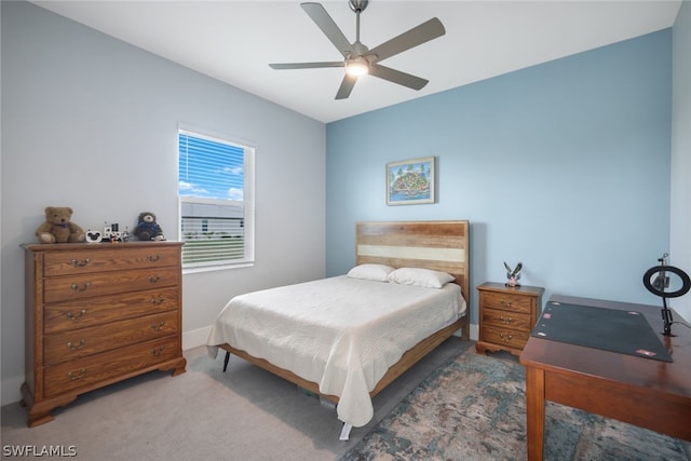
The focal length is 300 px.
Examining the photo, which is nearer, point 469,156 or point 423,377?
point 423,377

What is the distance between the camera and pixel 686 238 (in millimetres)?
1975

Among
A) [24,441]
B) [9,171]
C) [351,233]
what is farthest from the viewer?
[351,233]

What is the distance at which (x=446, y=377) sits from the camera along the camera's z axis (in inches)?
101

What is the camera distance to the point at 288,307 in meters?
2.37

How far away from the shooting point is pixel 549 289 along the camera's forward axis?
3020mm

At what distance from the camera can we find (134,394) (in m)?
2.28

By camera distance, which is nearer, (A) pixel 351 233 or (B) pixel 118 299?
(B) pixel 118 299

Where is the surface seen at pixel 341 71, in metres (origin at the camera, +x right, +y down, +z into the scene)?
(-0.04, -1.69, 3.16)

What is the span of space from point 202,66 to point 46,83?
1281 mm

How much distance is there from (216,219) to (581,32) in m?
3.99

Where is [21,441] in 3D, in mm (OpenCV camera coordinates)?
(-1931, 1253, 1766)

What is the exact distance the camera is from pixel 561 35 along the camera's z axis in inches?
100

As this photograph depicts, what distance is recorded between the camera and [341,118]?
4613 millimetres

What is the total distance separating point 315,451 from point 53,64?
3.41m

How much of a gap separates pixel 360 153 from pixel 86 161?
313cm

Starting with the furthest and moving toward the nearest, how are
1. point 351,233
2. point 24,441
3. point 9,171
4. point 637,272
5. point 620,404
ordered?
point 351,233, point 637,272, point 9,171, point 24,441, point 620,404

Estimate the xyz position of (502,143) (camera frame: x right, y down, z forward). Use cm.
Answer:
(174, -97, 328)

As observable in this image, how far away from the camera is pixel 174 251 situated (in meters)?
2.60

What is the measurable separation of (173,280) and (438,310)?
241 cm

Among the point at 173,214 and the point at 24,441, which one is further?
the point at 173,214

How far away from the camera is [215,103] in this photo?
3.37 metres

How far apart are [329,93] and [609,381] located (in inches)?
142
